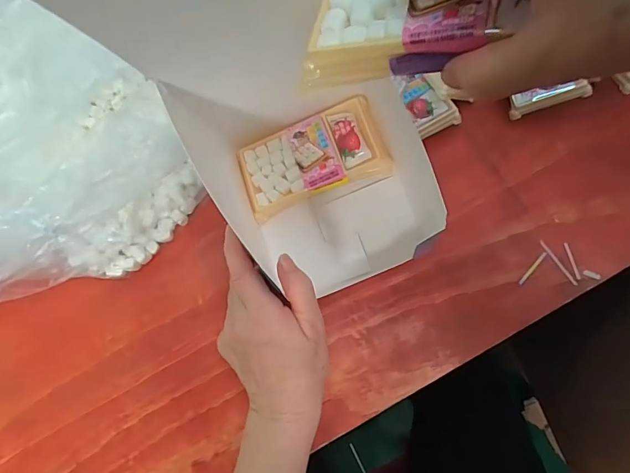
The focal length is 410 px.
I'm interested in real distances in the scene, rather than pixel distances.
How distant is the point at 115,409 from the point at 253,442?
0.142m

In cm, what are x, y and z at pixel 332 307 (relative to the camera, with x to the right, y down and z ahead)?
(1.7, 6.6, 38.6)

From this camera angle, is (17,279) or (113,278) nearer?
(17,279)

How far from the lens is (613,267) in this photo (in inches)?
15.98

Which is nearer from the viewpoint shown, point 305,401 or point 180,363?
point 305,401

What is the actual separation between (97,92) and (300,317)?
11.75 inches

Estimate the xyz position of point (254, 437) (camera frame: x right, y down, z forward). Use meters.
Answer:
(-0.045, 0.152, 0.310)

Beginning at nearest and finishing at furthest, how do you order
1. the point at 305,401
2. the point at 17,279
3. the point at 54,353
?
the point at 305,401 < the point at 17,279 < the point at 54,353

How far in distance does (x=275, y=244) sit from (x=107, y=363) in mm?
190

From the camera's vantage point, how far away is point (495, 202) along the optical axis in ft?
1.375

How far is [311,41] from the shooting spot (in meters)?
0.223

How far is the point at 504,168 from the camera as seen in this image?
43.6 centimetres

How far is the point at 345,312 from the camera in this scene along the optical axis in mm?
386

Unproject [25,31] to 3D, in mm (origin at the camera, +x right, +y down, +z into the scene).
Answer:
(-260, -184, 368)

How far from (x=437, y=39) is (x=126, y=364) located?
1.185 ft

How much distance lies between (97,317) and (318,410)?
236 millimetres

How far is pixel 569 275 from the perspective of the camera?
400mm

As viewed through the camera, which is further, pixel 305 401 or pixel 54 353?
pixel 54 353

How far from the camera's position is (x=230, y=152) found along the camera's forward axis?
0.399m

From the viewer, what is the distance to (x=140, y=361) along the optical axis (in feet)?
1.229

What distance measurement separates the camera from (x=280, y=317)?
30.2 centimetres

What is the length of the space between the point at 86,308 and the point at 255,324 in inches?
8.01

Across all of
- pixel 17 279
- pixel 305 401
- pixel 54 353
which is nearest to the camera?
pixel 305 401
